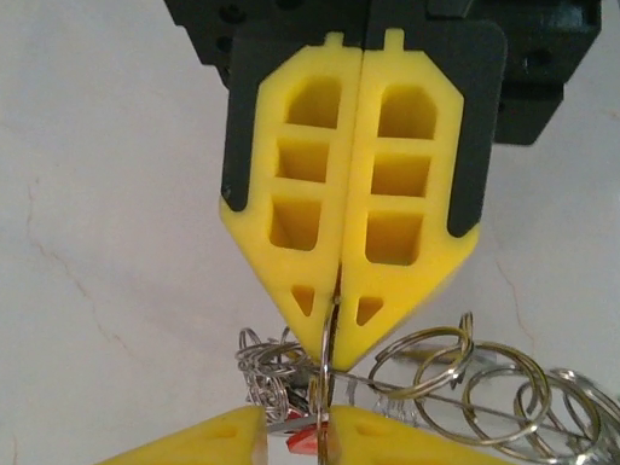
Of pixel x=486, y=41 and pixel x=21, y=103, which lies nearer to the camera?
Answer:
Pixel x=486, y=41, I think.
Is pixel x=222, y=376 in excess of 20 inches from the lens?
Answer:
No
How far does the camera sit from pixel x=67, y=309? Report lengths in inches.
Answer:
The depth is 14 inches.
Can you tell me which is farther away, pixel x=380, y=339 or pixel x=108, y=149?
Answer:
Pixel x=108, y=149 is further.
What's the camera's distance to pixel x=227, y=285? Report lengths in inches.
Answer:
Roughly 13 inches.
